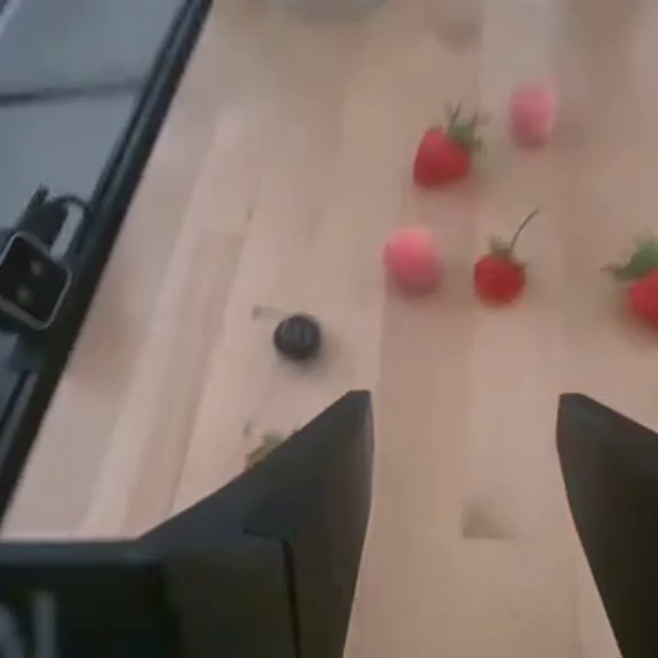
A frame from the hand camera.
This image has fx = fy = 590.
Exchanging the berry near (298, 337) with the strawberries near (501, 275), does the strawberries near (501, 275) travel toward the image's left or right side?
left
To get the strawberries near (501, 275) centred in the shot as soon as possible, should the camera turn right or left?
right
